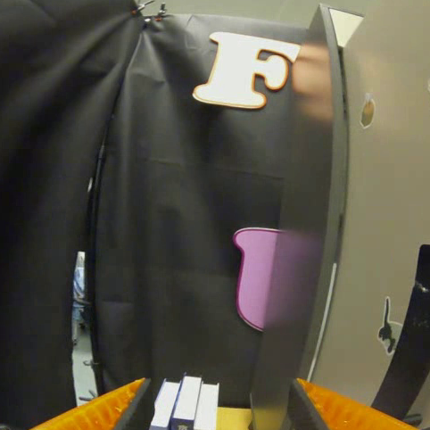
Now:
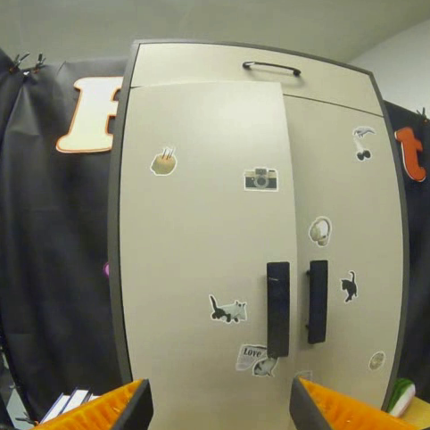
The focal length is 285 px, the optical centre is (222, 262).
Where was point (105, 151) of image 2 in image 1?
[253, 106]
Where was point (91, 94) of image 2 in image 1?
[231, 48]
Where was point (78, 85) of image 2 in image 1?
[215, 37]
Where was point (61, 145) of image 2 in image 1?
[198, 94]
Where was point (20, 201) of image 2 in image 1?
[139, 148]
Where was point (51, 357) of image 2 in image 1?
[145, 332]
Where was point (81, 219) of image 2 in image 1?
[214, 180]
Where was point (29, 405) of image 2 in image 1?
[103, 385]
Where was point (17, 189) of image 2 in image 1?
[137, 135]
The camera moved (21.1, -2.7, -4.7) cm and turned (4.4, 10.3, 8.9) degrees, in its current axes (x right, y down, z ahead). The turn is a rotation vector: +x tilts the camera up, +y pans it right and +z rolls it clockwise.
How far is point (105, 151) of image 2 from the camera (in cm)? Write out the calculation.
Match in image 1: (253, 106)
Lens distortion: too large to triangulate
Estimated depth: about 67.7 cm
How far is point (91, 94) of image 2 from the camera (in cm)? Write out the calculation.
Match in image 1: (231, 48)
Lens distortion: too large to triangulate
Estimated depth: about 64.6 cm
